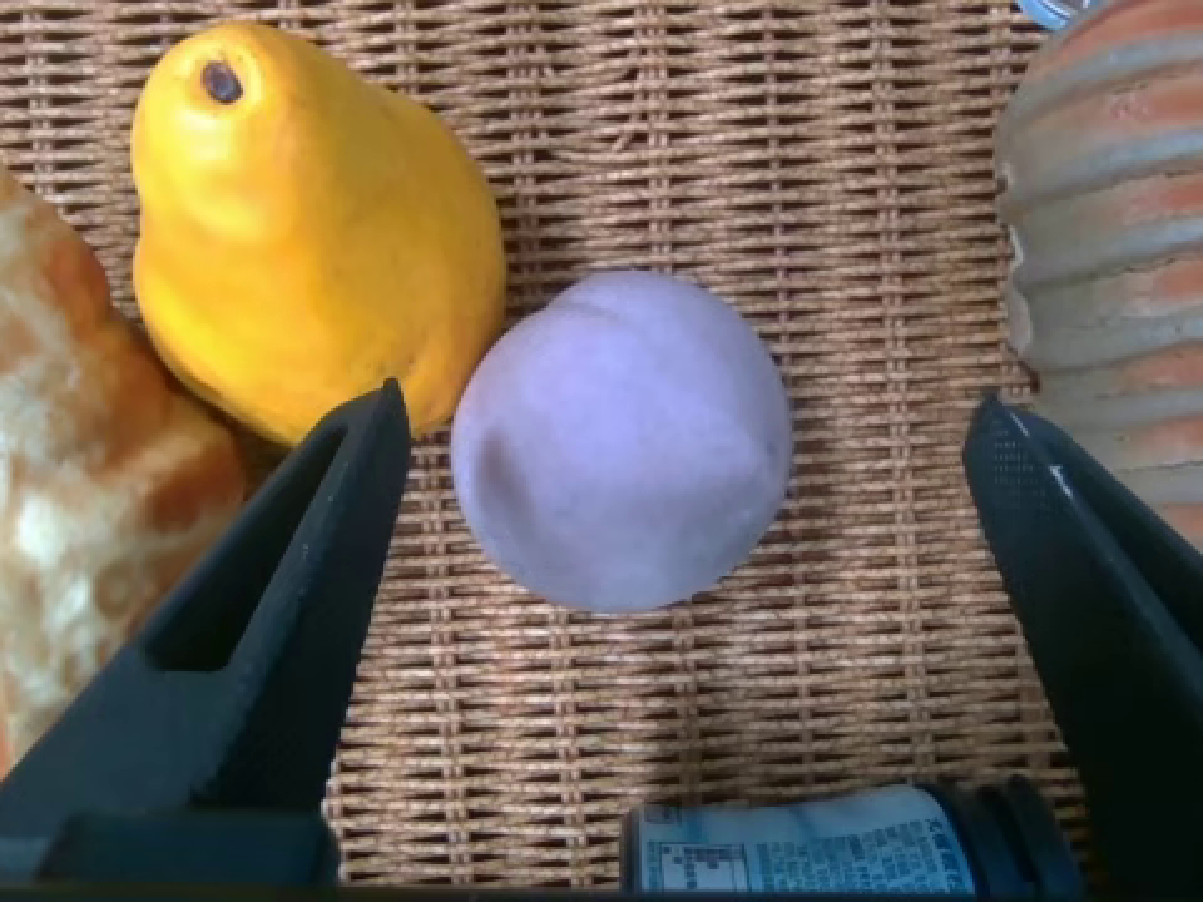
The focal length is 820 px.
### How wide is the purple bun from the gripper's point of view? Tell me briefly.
About 66 millimetres.

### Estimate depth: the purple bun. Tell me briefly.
It's about 144 millimetres away.

